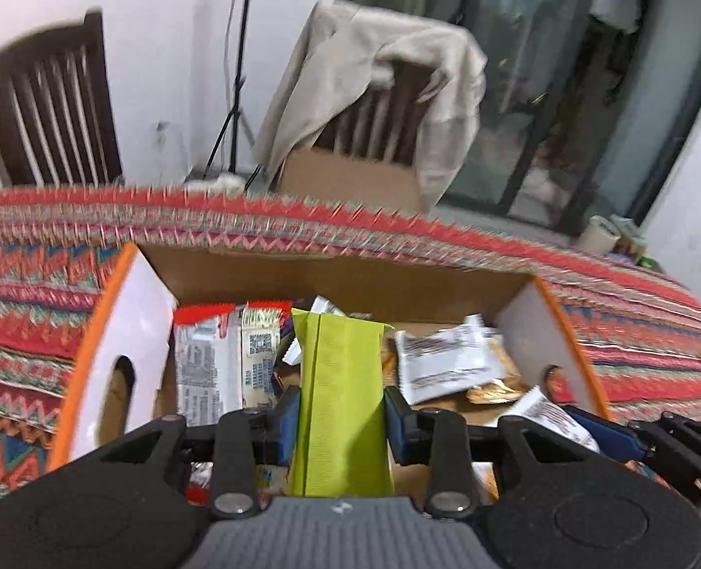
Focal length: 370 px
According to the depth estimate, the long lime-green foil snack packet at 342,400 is 4.9 inches from the camera.
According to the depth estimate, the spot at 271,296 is 10.7 inches from the camera.
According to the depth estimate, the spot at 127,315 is 7.9 inches from the camera.
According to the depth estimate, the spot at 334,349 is 5.5 inches from the camera.
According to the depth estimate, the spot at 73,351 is 8.8 inches from the camera.
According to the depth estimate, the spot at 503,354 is 11.0 inches from the camera.
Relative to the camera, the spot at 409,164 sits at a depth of 41.1 inches.
